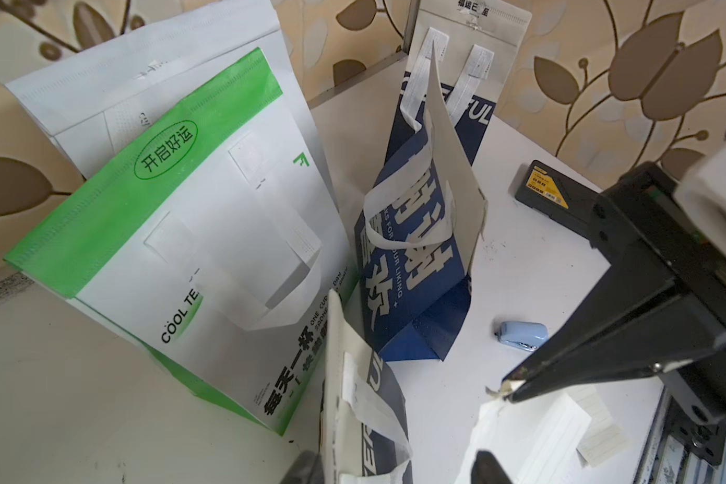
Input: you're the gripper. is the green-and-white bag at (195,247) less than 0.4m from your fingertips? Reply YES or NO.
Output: YES.
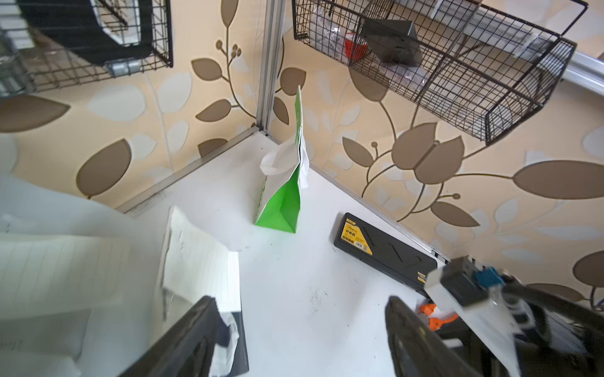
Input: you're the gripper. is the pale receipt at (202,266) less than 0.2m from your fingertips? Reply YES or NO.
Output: YES.
